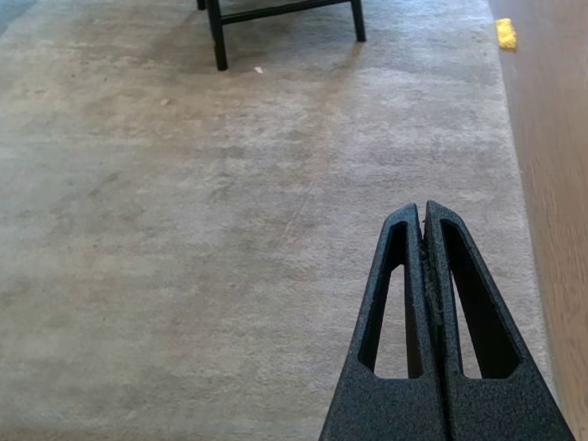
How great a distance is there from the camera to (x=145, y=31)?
1.622 m

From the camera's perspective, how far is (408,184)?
1066 mm

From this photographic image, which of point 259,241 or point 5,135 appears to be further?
point 5,135

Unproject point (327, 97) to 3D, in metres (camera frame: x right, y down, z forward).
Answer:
(0.087, -0.301, 1.306)

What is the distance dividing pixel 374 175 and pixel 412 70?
0.419 m

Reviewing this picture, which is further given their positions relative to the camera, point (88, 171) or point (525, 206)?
point (88, 171)

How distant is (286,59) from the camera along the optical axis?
4.740ft

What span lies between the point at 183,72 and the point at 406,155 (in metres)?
0.672

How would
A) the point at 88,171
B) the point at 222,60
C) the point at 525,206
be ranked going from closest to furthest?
the point at 525,206, the point at 88,171, the point at 222,60

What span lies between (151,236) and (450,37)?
98.7 cm

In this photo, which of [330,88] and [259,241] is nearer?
[259,241]

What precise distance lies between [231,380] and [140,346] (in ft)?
0.570

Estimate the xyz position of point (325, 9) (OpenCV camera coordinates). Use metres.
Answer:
(0.103, -0.641, 1.624)

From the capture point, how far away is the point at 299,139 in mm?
1208

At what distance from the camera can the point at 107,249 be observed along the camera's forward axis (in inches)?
41.21

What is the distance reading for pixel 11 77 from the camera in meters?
1.510

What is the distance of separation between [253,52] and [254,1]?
301mm

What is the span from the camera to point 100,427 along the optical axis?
2.636ft

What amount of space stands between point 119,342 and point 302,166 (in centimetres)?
50.4

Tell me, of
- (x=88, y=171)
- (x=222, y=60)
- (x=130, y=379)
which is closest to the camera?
(x=130, y=379)

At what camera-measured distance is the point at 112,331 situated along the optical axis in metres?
0.917

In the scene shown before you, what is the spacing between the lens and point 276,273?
3.117ft

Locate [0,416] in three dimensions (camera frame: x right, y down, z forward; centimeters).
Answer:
(-43.7, 29.9, 84.2)
